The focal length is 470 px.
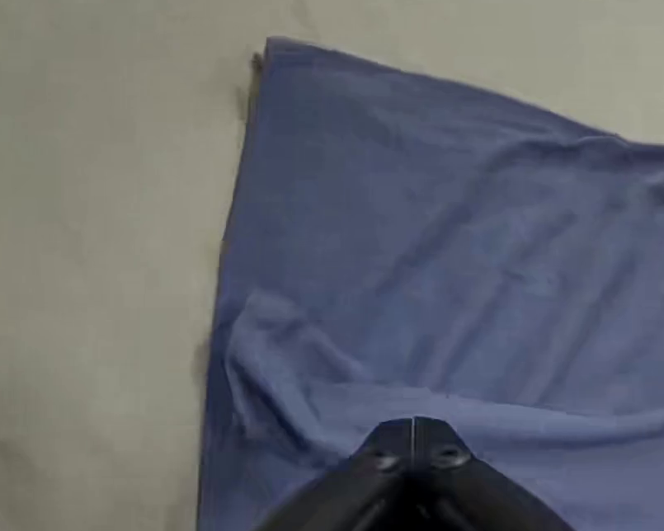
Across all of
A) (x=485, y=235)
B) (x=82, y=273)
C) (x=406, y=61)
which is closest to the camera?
(x=82, y=273)

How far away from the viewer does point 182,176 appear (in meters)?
0.249

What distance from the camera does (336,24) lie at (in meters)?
0.341

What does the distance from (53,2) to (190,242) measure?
240 mm

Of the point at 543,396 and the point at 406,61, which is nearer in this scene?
the point at 543,396

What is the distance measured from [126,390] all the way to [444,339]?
6.15 inches

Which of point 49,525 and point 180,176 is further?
point 180,176

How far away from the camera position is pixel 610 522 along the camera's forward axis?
20.5 centimetres

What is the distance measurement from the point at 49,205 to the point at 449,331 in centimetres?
22.1

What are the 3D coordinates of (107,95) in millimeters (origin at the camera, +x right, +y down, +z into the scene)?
(-142, -100, 260)

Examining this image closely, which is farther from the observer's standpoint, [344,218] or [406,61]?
[406,61]

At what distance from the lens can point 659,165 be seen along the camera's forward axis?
336 mm

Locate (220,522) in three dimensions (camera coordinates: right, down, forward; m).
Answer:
(-0.049, 0.108, 0.179)

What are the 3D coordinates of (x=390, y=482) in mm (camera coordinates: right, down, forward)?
(10, 43, 86)

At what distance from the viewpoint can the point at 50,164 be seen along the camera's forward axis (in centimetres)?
23.1

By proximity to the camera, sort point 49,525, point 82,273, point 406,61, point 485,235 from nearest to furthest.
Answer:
point 49,525, point 82,273, point 485,235, point 406,61

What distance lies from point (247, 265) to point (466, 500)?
176 millimetres

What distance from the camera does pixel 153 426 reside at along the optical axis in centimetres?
19.1

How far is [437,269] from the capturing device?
255 millimetres

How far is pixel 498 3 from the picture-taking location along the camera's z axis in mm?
430

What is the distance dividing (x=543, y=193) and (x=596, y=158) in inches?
2.92

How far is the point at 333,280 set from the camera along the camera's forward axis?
238 millimetres

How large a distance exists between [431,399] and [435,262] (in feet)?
0.253
